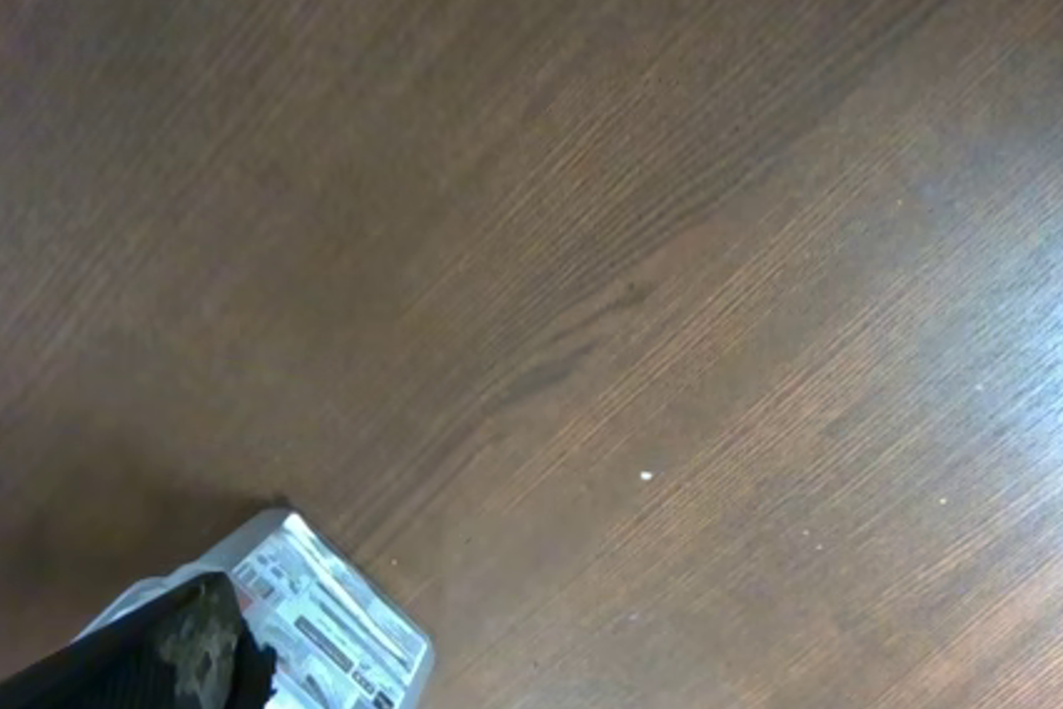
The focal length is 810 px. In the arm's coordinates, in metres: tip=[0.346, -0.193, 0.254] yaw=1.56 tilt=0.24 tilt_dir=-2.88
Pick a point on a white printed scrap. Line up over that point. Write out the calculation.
White printed scrap: pixel (328, 640)
Where the gripper would land: (675, 284)
Gap right in the image ≈ -0.147 m
Gap up in the image ≈ -0.152 m
Image right, in the arm's axes = (cos(yaw), sin(yaw)) = (cos(1.56), sin(1.56)) = (0.011, 1.000)
Image up, in the arm's axes = (-sin(yaw), cos(yaw)) = (-1.000, 0.011)
Move = gap right · image right + gap up · image up = -0.147 · (0.011, 1.000) + (-0.152) · (-1.000, 0.011) = (0.150, -0.149) m
New position = tip + move = (0.346, -0.193) + (0.150, -0.149) = (0.496, -0.342) m
Length of the move = √(0.150² + (-0.149)²) = 0.211 m
Lined up already (within 0.02 m)? 0.211 ≥ 0.02, so no
